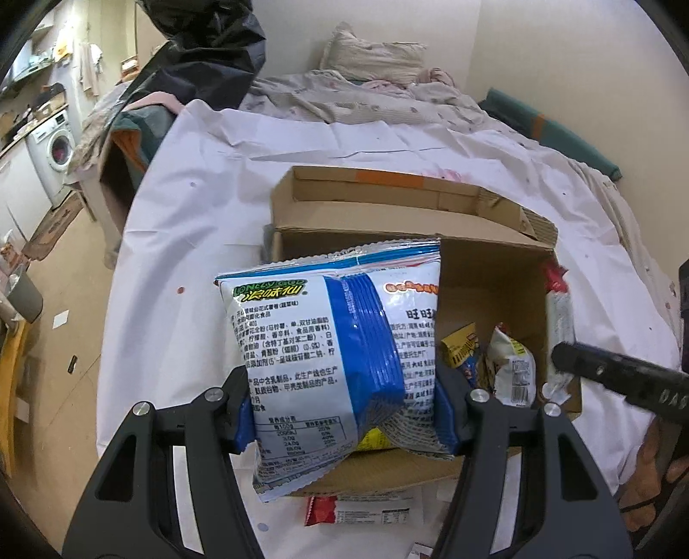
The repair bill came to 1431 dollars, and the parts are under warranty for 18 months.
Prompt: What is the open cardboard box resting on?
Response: A white sheet

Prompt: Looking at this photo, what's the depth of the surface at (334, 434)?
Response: 75 millimetres

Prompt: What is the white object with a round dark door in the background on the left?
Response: It is a front-loading washing machine.

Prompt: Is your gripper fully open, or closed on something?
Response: Closed on something

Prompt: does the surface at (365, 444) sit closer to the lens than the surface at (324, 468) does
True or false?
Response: False

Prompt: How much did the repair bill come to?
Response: The repair bill came to 1431 dollars.

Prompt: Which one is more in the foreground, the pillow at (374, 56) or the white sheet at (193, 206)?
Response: The white sheet

